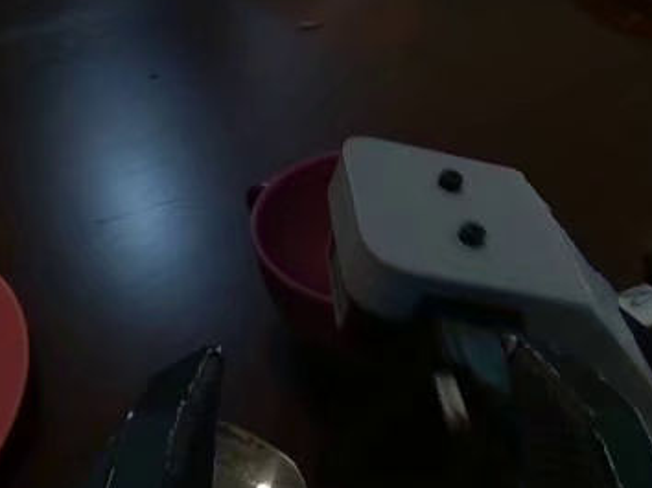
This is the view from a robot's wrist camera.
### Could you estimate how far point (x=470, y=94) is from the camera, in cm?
46.4

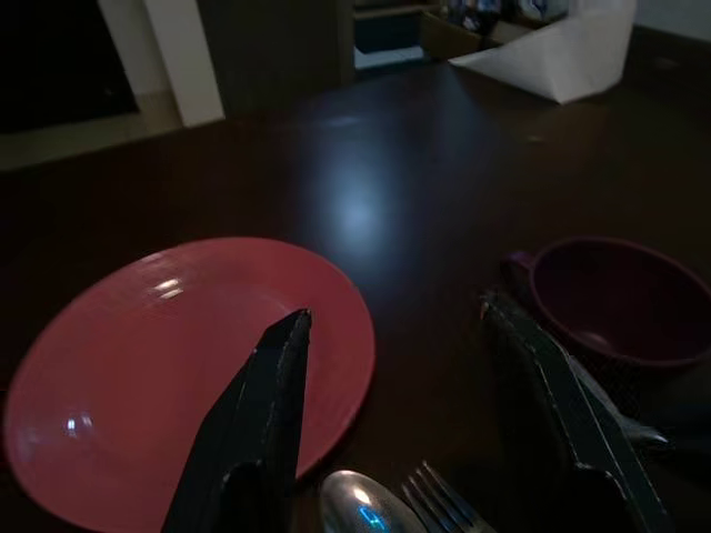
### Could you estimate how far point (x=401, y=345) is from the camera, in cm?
29.2

